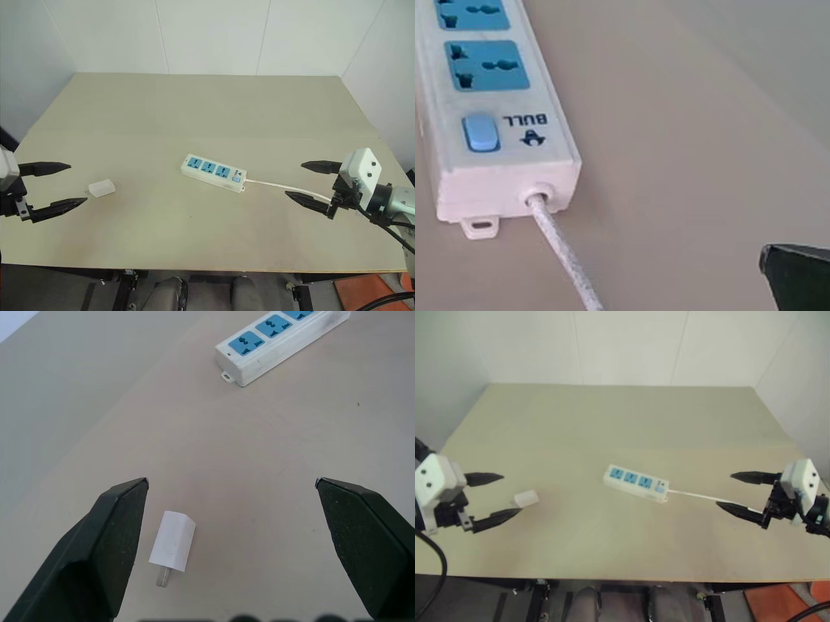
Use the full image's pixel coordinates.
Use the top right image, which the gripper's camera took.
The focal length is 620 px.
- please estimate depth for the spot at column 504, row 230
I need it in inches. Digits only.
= 10.4
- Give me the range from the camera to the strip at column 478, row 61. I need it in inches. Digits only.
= 10.5
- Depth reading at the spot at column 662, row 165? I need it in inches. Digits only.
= 12.7
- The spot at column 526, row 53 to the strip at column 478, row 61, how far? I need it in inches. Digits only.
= 1.0
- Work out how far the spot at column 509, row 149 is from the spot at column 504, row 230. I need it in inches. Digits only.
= 1.8
